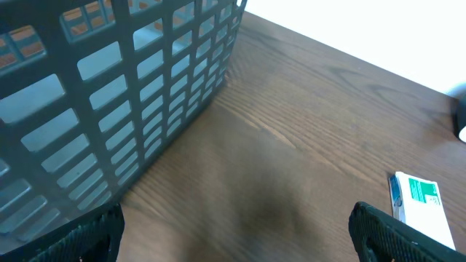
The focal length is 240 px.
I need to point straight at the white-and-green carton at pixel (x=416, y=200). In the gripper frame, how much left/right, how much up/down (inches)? You'd move 9.1 inches to the right and 5.4 inches down.
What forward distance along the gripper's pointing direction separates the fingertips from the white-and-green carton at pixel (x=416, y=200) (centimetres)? Approx. 15.8 centimetres.
